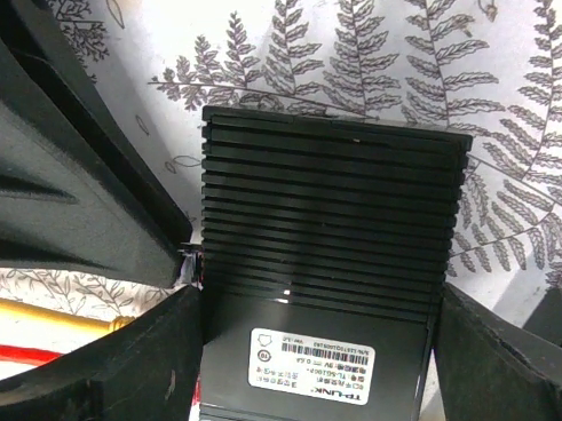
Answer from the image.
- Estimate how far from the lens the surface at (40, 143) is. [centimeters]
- About 11.9 cm
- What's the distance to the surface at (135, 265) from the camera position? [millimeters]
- About 145 mm
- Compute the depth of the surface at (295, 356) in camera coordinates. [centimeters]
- About 14.0 cm
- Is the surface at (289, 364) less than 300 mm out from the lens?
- Yep
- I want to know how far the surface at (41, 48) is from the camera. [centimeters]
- About 12.5 cm
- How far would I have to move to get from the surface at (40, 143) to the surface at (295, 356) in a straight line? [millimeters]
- About 85 mm
